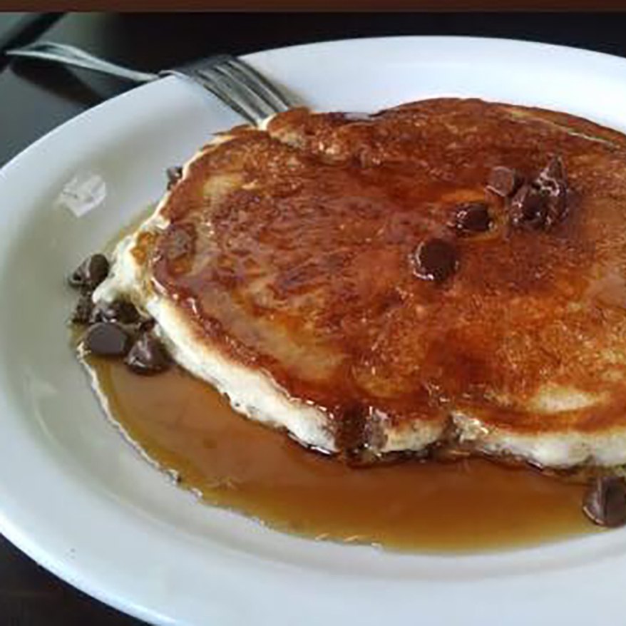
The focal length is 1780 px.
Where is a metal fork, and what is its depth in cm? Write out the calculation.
Position in the image: (198, 72)
Edges: (6, 51), (291, 103)
Size in the image = sqrt((291 - 6)^2 + (103 - 51)^2) = 290 px
True size ≈ 8.7 cm
Distance = focal length * true size / size in the image = 1780 * 8.7 / 290 = 53.4 cm
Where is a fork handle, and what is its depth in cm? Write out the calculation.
Position in the image: (80, 60)
Edges: (6, 51), (157, 78)
Size in the image = sqrt((157 - 6)^2 + (78 - 51)^2) = 153 px
True size ≈ 5.0 cm
Distance = focal length * true size / size in the image = 1780 * 5.0 / 153 = 58.2 cm
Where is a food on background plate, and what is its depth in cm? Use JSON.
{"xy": [448, 294], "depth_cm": 44.2}
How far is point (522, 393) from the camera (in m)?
0.422
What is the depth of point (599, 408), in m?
0.419
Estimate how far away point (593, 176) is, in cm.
48.7
